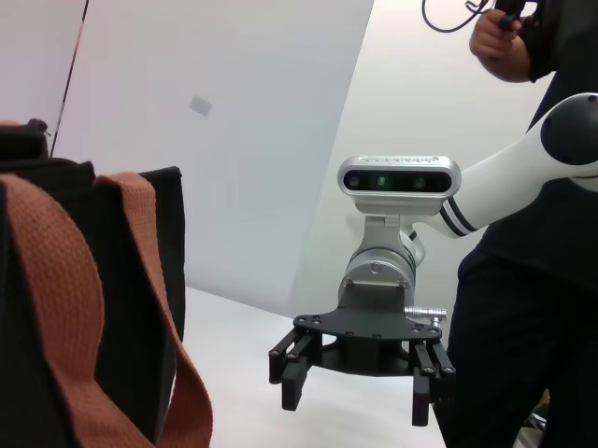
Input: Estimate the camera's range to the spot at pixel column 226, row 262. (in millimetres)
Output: Close to 411 mm.
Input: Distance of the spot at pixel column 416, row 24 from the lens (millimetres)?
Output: That's 674 mm.
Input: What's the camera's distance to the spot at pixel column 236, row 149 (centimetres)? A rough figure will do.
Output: Roughly 40 cm.
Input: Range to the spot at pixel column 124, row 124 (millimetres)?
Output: Close to 397 mm.
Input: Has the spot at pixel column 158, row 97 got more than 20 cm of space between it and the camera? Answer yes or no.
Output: yes
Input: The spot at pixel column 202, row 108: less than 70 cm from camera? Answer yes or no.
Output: yes
